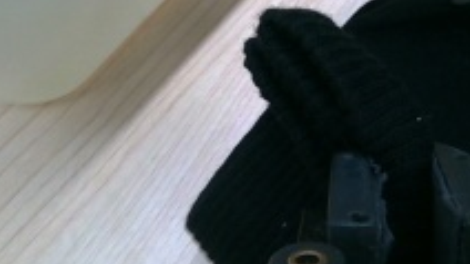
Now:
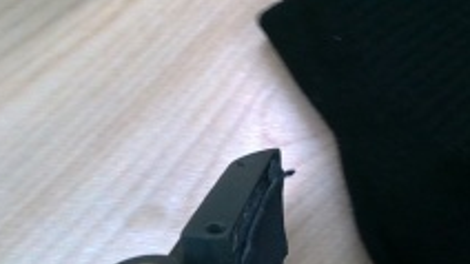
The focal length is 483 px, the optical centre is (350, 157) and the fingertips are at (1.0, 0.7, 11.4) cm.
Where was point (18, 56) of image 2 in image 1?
[50, 210]
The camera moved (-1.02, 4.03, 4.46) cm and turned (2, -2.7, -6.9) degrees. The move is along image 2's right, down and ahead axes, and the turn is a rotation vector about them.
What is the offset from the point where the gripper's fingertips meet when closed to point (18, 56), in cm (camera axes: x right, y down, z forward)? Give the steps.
Match in image 1: (50, 210)
Lens distortion: small
With the camera's turn undone = (50, 210) rotated by (-2, 2.7, 6.9) degrees = (75, 191)
Disparity in y = 191 - 56 = 135 px
Pixels from centre = 191 - 157 = 34 px
Depth = (focal length * move down - pixels from centre * move ahead) / disparity = (483 * 4.03 - 34 * 4.46) / 135 = (1946.49 - 151.64) / 135 = 1794.85 / 135 = 13.3 cm
Right of the camera = (x - centre x) * depth / focal length = (18 - 350) * 13.3 / 483 = -9.1 cm
Down from the camera = (y - centre y) * depth / focal length = (56 - 157) * 13.3 / 483 = -2.8 cm
From the fingertips = (right, down, depth) - fingertips = (-9.1, -2.8, 13.3) - (1.0, 0.7, 11.4) = (-10.1, -3.5, 1.9) cm
Would closing now pinch that exact spot? no
